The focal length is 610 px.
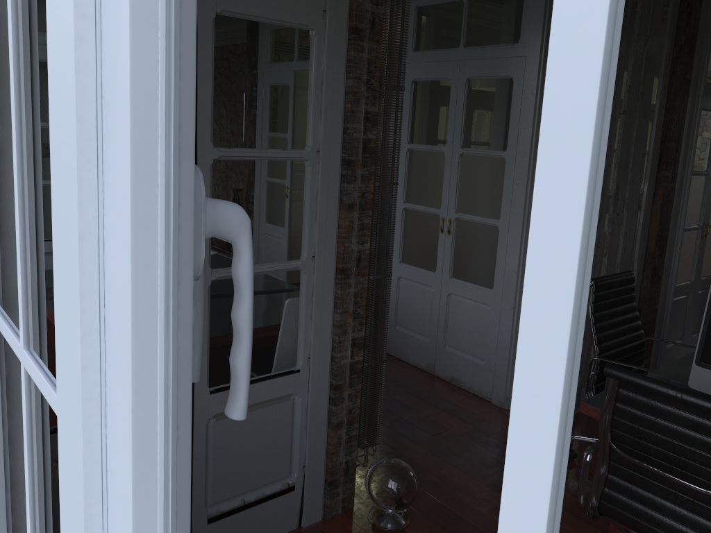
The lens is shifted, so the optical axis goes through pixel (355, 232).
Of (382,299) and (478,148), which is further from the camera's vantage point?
(478,148)

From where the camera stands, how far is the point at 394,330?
4.67 meters

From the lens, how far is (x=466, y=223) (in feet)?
13.4

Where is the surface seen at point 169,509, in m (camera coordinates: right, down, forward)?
(-0.13, 0.19, 0.42)

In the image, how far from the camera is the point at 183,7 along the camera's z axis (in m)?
0.37

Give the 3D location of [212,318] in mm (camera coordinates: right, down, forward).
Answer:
(-518, 315, 2230)

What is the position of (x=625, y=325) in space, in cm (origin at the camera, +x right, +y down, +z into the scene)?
(144, 50, 328)

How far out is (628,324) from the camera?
10.8ft

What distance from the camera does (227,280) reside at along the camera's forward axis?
2240mm

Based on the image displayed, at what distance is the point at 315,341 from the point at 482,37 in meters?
2.37

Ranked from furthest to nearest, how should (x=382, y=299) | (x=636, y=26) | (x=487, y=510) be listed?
1. (x=636, y=26)
2. (x=487, y=510)
3. (x=382, y=299)

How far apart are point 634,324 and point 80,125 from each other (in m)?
3.43

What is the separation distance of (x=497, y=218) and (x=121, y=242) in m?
3.64

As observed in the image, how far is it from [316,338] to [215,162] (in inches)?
33.2

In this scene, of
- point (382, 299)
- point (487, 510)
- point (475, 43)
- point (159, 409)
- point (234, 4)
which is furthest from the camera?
point (475, 43)

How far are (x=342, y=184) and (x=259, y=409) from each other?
0.95m

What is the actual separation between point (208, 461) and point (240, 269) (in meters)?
2.08

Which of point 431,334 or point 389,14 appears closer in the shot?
point 389,14

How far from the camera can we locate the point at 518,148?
369 centimetres

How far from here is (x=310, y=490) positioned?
104 inches

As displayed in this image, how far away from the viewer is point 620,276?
3.26 meters

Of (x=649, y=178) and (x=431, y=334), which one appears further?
(x=431, y=334)

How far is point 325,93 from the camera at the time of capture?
2344mm
